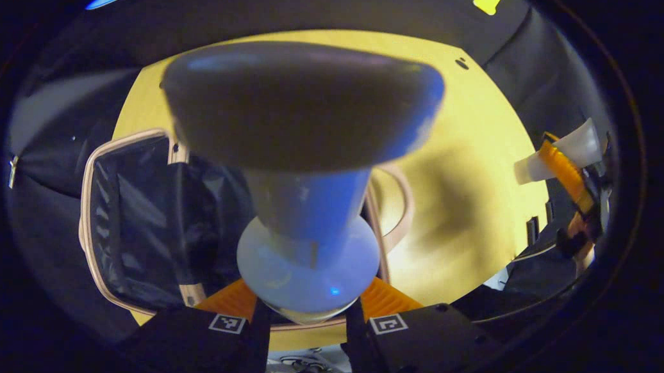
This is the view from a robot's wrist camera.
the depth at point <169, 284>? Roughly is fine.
19 cm
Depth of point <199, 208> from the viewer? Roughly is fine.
24 cm
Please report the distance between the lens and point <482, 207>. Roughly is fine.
37 cm
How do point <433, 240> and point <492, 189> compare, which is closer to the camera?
point <433, 240>
